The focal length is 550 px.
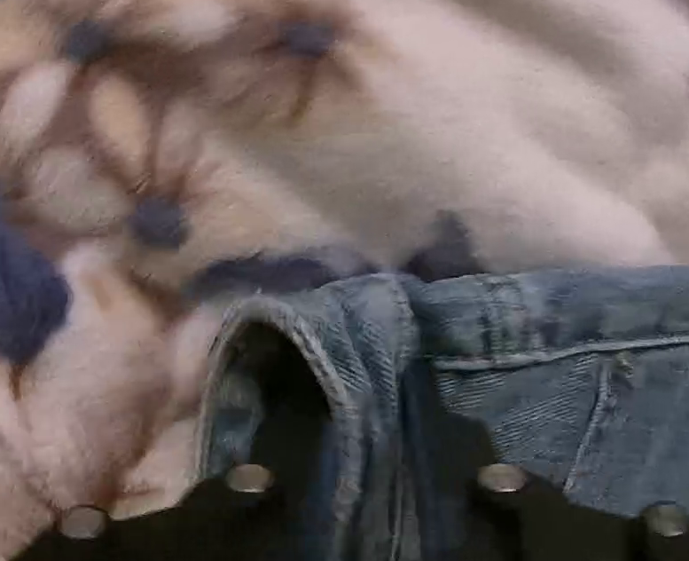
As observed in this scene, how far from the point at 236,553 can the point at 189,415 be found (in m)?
0.063

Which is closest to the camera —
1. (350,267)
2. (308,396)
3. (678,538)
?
(678,538)

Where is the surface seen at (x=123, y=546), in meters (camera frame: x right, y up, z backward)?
(-0.033, -0.040, -0.069)

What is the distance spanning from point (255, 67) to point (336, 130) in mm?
24

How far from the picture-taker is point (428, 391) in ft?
0.342

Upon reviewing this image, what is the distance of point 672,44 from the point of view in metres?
0.142

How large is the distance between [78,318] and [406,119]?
0.090m

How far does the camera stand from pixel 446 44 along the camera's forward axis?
4.88 inches

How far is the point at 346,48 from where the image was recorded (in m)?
0.118

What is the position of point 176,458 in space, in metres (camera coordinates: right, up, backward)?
(-0.042, -0.045, -0.127)

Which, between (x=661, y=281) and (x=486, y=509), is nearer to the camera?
(x=486, y=509)

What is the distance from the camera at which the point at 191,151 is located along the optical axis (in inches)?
4.49

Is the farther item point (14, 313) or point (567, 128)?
point (567, 128)

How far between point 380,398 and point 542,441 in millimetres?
62

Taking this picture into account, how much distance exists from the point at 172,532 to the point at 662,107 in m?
0.171

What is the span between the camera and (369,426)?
104 mm

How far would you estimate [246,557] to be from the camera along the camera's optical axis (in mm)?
67

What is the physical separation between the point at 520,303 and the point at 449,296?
20 mm

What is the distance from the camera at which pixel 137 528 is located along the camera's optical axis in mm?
72

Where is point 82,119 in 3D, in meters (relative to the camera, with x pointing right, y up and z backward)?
(-0.058, 0.034, -0.107)

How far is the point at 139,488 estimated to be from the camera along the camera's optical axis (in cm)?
12.6

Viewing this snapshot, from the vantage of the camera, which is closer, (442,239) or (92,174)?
(92,174)

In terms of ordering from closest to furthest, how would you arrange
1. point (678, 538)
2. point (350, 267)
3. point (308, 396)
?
point (678, 538), point (308, 396), point (350, 267)
